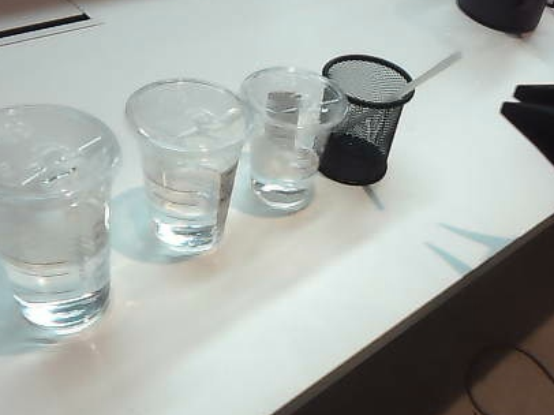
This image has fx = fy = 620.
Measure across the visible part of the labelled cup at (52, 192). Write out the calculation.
Physical size ≈ 15.4 cm
Opposite edges: (11, 107), (106, 304)
Size in pixels = sqrt((106 - 11)^2 + (304 - 107)^2) = 219 px
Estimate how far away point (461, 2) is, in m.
1.000
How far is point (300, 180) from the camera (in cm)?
57.6
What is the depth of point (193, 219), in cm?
51.1
